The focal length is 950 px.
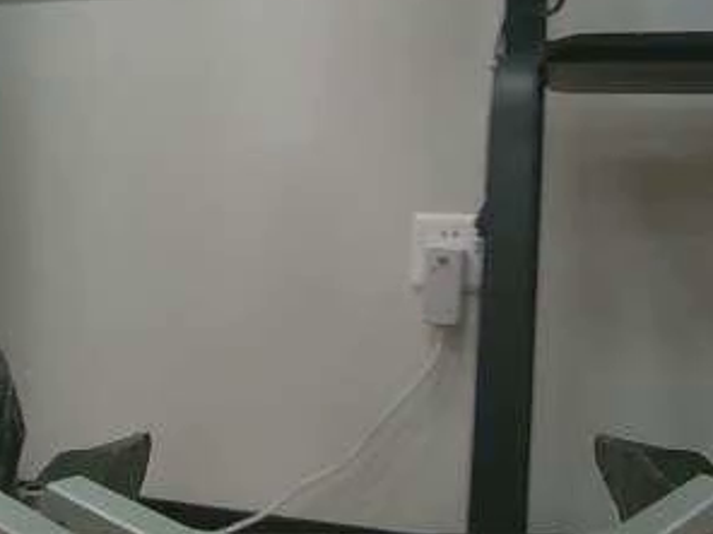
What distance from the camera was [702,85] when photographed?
33.07 inches

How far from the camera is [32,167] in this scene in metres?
1.20

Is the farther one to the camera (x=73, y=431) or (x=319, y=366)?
(x=73, y=431)

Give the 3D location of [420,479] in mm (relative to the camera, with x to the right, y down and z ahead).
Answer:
(73, 246, 1097)

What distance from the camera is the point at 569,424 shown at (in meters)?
1.05

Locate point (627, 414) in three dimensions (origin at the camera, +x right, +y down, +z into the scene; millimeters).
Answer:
(292, 160, 1032)

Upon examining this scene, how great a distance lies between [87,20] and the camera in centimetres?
116.0

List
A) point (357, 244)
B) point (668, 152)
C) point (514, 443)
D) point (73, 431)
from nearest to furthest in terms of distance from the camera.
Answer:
point (514, 443), point (668, 152), point (357, 244), point (73, 431)

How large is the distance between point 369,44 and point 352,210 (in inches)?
7.51

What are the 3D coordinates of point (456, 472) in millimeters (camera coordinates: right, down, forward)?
(112, 232, 1074)

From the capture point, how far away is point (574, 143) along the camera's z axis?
1021 mm

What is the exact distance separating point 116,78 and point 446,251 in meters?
0.47

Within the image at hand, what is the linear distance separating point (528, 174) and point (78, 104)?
65.9cm

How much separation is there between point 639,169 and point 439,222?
22.1 cm

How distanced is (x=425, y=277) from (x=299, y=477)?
11.61 inches

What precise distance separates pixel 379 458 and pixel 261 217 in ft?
1.03

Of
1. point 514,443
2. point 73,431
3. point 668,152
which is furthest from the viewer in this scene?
point 73,431

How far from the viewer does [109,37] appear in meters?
1.16

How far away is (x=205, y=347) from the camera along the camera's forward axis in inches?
45.57

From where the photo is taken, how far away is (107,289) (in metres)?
1.19

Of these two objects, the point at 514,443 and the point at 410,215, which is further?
the point at 410,215

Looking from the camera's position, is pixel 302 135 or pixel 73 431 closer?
pixel 302 135

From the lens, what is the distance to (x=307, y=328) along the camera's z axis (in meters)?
1.12
